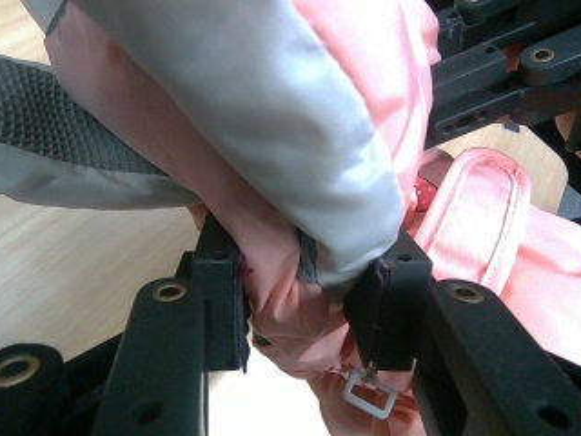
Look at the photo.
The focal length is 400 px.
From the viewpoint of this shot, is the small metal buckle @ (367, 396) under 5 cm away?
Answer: No
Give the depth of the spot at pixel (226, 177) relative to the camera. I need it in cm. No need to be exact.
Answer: Around 8 cm
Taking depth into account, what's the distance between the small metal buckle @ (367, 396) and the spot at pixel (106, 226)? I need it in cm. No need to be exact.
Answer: Around 20 cm
